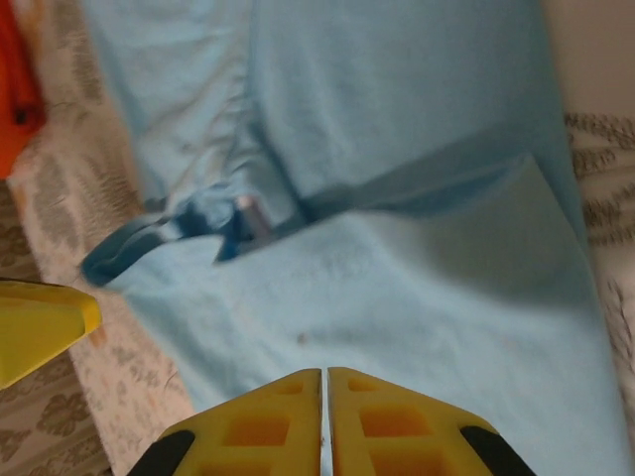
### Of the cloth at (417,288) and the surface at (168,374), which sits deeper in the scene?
The surface at (168,374)

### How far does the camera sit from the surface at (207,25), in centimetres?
Around 17.4cm

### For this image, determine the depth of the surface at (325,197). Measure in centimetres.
Around 15.0cm

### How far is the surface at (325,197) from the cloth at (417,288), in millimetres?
Around 49mm

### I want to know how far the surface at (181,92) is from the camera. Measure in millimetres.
Around 198mm

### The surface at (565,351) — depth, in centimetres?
Around 11.1cm

